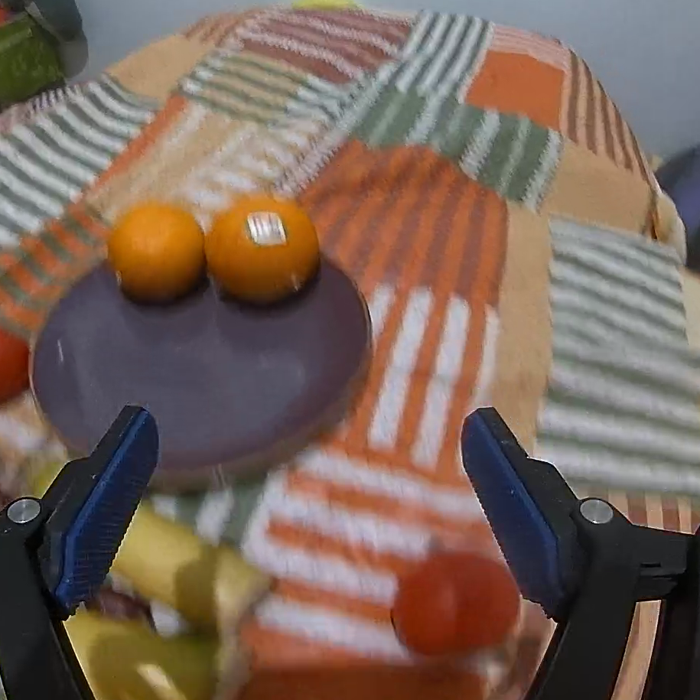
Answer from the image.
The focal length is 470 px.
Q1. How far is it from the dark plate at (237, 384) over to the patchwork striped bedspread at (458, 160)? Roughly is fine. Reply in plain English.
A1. I'd say 29 centimetres.

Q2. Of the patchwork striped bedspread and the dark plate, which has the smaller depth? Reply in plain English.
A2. The dark plate is closest.

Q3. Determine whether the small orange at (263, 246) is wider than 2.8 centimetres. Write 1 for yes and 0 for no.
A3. 1

